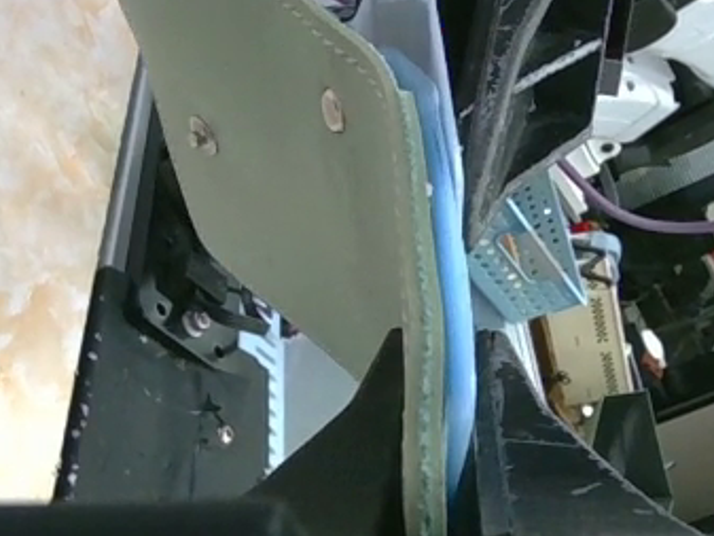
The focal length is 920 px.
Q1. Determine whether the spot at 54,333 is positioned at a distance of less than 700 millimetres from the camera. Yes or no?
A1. yes

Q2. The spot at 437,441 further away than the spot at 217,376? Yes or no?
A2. no

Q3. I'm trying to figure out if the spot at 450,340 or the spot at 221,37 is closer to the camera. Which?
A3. spot at 450,340

